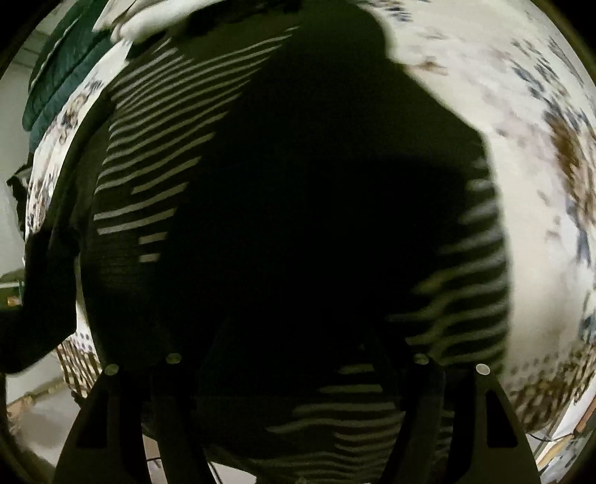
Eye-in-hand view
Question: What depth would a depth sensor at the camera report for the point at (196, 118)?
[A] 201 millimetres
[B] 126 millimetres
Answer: A

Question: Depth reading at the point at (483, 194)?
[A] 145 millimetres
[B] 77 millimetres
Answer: A

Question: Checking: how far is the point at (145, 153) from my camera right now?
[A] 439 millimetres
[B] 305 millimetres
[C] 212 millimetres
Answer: C

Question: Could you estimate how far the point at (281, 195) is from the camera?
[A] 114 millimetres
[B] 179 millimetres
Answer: B

